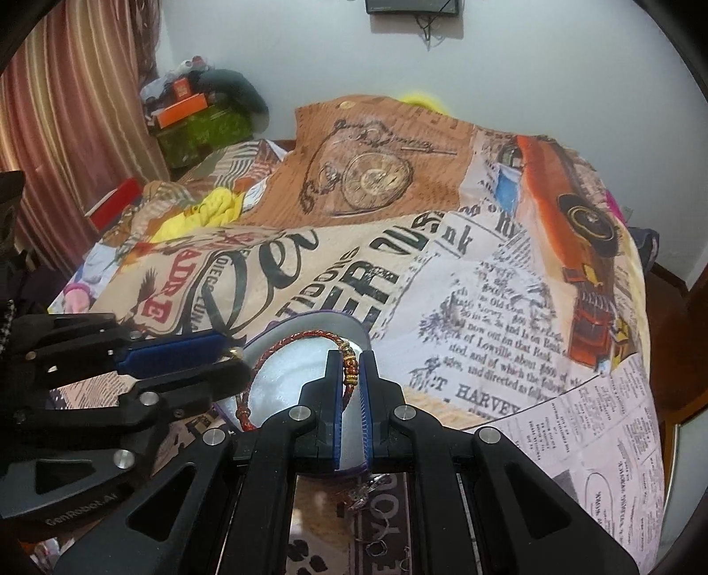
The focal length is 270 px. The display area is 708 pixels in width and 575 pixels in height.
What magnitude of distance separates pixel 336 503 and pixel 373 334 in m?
0.120

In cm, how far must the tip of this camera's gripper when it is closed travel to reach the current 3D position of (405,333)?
7.6

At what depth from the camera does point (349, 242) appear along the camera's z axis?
278mm

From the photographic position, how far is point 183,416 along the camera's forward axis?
8.2 cm

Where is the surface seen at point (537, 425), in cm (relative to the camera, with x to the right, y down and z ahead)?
(12.5, 8.7, 12.9)

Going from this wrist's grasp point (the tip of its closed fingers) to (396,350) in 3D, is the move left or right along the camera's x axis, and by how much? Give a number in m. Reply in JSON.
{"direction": "right", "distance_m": 0.034}

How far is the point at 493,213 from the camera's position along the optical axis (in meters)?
0.309

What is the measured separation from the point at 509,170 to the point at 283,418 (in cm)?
60.2

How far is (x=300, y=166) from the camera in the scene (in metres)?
0.516

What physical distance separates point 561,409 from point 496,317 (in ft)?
0.292

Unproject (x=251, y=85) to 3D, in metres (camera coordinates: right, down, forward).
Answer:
(-0.515, -1.137, 1.119)

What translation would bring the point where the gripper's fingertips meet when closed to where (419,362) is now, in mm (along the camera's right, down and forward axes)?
(49, 11, 46)

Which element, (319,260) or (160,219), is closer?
(319,260)

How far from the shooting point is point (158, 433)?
65 millimetres

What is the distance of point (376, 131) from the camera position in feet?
1.523

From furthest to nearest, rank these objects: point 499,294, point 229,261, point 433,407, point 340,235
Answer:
point 340,235 → point 229,261 → point 499,294 → point 433,407

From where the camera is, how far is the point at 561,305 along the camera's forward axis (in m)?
0.184

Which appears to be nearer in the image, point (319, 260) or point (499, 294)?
point (499, 294)

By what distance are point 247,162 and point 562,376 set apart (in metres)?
1.013

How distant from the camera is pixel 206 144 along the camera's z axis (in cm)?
111.0

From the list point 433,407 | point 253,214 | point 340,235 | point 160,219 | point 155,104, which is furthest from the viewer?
point 155,104

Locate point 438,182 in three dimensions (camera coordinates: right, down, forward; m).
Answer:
(0.143, -0.169, 0.379)

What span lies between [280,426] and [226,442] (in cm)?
1.7

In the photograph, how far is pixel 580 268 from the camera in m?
0.314

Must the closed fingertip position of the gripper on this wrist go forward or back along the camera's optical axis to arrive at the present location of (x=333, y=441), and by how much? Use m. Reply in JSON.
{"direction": "back", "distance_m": 0.058}

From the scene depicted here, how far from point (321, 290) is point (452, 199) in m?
0.248

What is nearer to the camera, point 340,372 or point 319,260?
point 340,372
